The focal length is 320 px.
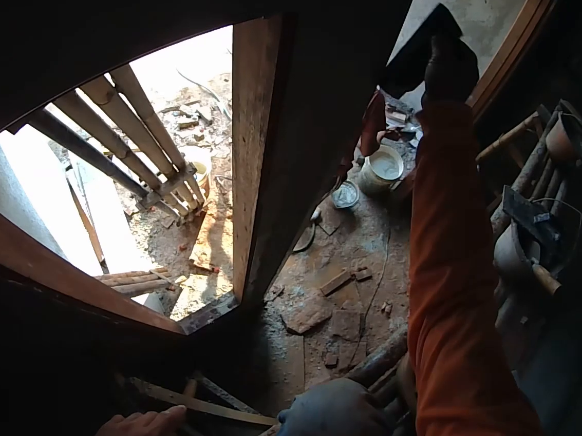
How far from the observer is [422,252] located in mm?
318

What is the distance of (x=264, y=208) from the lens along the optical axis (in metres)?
0.537

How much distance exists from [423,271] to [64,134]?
695mm

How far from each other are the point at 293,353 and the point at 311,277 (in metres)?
0.574

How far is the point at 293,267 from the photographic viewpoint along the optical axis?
233.2 centimetres

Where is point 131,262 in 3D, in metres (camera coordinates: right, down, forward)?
(-1.157, 0.345, 2.099)

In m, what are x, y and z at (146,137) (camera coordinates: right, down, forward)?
(-0.426, -0.239, 0.844)

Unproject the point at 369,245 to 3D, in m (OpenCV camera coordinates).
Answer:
(0.638, 0.229, 2.505)

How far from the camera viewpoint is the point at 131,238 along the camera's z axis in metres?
2.170

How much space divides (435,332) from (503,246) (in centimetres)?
70.8

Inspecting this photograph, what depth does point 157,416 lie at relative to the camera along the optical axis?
0.260m

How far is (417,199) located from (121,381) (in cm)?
74.3

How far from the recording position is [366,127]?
1.392m

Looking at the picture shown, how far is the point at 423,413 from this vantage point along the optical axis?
8.42 inches

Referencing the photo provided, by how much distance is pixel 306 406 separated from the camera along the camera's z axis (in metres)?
0.318

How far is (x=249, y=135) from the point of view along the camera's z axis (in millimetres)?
398
